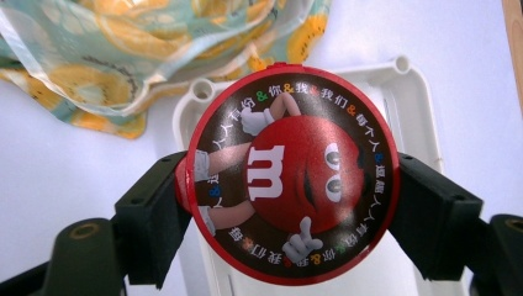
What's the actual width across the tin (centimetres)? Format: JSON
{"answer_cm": 6.3}

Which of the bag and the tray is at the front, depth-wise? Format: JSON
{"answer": "bag"}

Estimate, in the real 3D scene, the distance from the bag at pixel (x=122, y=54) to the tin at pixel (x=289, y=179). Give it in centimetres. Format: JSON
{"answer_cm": 12.9}

